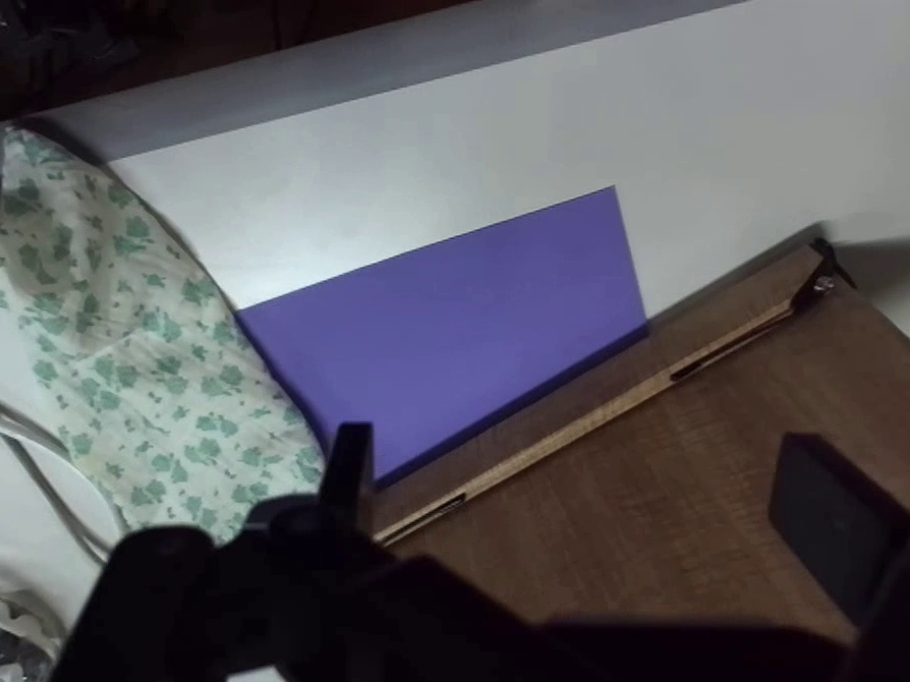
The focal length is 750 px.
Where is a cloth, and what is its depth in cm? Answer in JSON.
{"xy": [182, 425], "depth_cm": 49.4}
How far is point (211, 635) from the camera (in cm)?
11.1
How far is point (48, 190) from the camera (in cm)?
42.1
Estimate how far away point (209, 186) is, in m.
0.455
